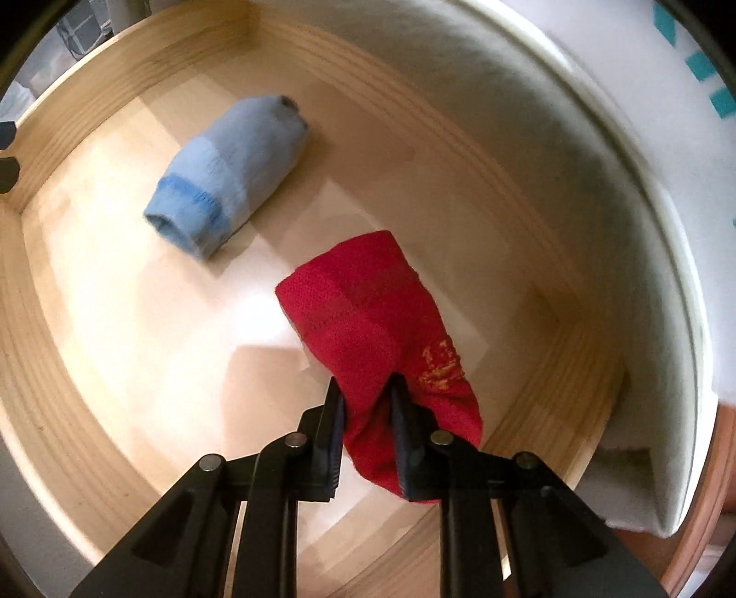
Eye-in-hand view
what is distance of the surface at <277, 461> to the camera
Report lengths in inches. Somewhere near 2.5 inches.
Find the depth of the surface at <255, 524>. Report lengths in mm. Depth: 43 millimetres.
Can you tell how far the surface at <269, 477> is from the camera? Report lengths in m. The depth is 0.056 metres.
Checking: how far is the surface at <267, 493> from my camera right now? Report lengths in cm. Roughly 5.1 centimetres.
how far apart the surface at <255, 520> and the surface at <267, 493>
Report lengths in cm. It's about 0.8 centimetres.
